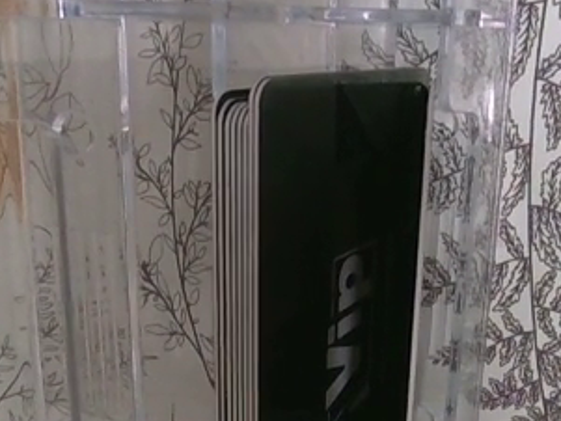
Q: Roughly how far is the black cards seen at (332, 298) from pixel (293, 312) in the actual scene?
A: 1.0 cm
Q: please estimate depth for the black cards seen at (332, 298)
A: 11.0 cm
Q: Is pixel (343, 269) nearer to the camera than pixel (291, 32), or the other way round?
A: Pixel (343, 269)
